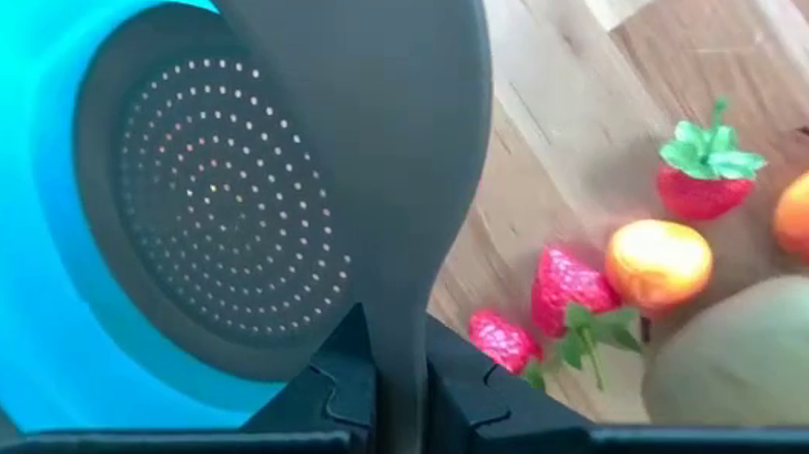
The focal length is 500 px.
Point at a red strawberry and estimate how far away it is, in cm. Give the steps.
Pixel: (568, 282)
Edges: (531, 303), (594, 270)
Size in the image = sqrt((594 - 531)^2 + (303 - 270)^2) = 71 px
True size ≈ 2.5 cm
Distance from the camera = focal length * true size / size in the image = 500 * 2.5 / 71 = 17.6 cm
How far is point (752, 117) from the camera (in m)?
0.160
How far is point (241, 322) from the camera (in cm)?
16.9
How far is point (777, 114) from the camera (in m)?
0.157
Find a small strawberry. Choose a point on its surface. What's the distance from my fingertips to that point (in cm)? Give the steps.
Where the fingertips would meet: pixel (392, 319), depth ≈ 10.9 cm
Small strawberry: pixel (708, 174), depth ≈ 15.4 cm
Ahead = object depth - fingertip depth = 15.4 - 10.9 = 4.5 cm
Right of the fingertips ≈ 10.3 cm
Down from the fingertips ≈ -3.7 cm
Total distance = sqrt(ahead^2 + right^2 + down^2) = sqrt(4.5^2 + 10.3^2 + (-3.7)^2) = 11.8 cm
